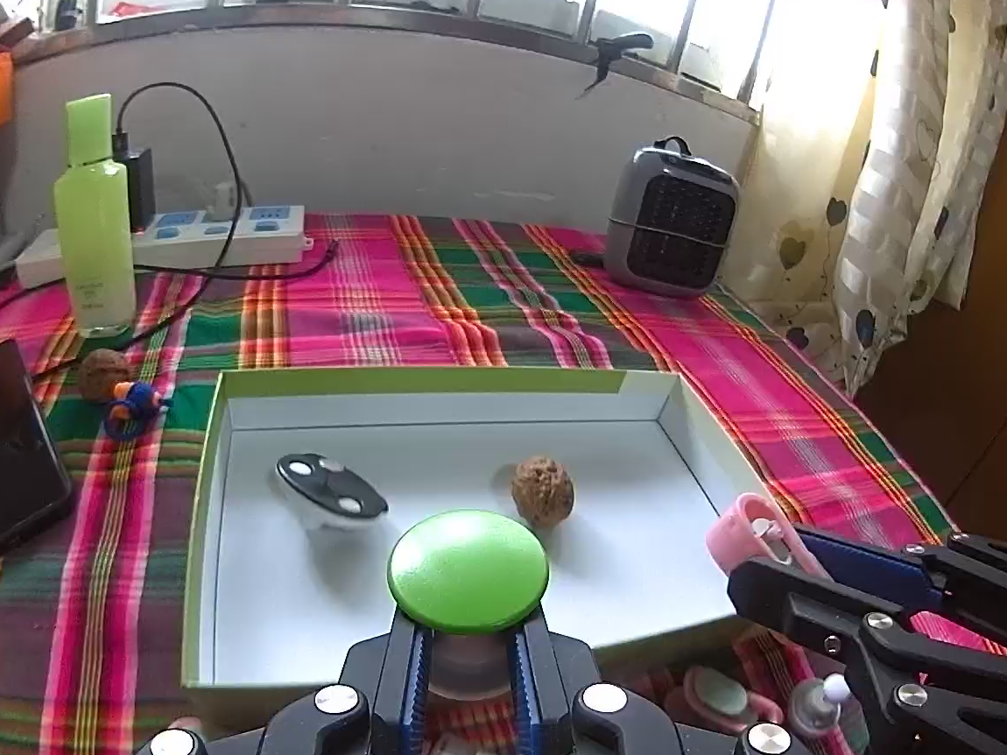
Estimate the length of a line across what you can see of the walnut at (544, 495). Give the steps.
Actual span ≈ 3.1 cm
Edge pixels: (522, 460), (561, 522)
Apparent span = √((561 − 522)² + (522 − 460)²) = 73 px
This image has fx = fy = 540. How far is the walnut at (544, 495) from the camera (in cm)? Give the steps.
Distance = focal length × actual span ÷ apparent span = 540 × 3.1 ÷ 73 = 22.9 cm
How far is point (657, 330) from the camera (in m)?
0.404
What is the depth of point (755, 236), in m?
0.648
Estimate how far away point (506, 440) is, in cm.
27.0
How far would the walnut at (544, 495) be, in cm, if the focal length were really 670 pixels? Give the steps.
Distance = focal length × actual span ÷ apparent span = 670 × 3.1 ÷ 73 = 28.5 cm
